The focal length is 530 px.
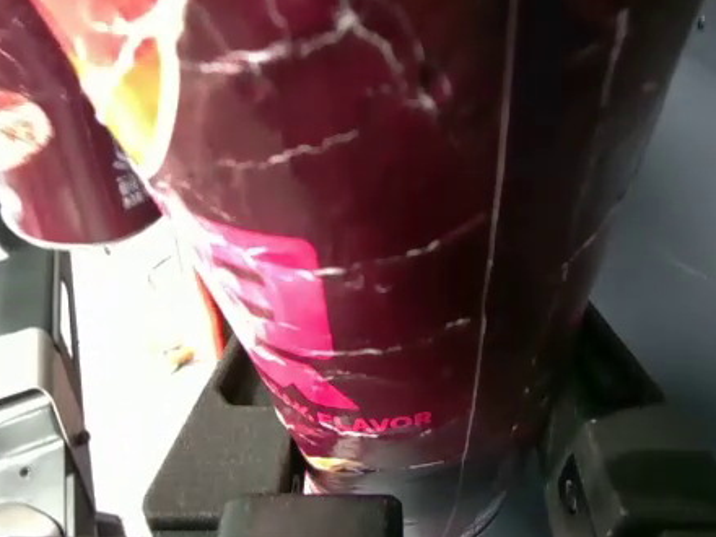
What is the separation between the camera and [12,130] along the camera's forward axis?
6.78 inches

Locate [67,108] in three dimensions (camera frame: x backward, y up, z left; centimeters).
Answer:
(-17.2, 5.1, 9.2)

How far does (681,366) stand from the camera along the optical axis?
0.663 ft

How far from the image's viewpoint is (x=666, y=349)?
207 millimetres

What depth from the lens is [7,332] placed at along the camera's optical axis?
15.31 inches

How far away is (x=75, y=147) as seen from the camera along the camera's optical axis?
0.181 metres

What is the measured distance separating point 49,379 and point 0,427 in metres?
0.039

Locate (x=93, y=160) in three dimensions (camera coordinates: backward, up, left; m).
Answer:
(-0.188, 0.038, 0.092)

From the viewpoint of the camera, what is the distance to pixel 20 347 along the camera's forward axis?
1.240 feet

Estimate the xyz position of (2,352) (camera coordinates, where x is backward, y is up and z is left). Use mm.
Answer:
(-375, -57, 244)

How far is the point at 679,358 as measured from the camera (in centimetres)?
20.4

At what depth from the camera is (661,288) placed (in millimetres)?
224

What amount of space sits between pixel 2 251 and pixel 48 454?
17.5 centimetres

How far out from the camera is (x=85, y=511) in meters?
0.358

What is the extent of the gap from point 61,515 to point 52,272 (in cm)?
18.7
